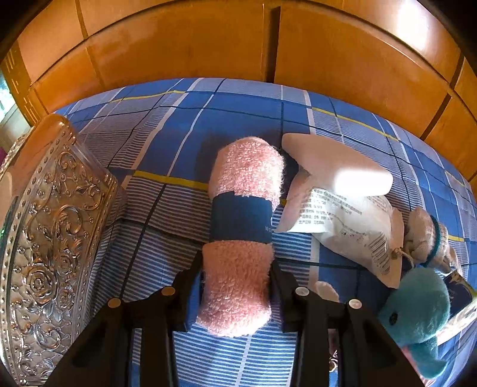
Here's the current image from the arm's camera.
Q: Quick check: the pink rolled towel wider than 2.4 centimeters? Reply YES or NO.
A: YES
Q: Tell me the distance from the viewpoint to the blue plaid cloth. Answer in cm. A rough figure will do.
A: About 17 centimeters
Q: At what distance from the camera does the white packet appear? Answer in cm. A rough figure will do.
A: About 11 centimeters
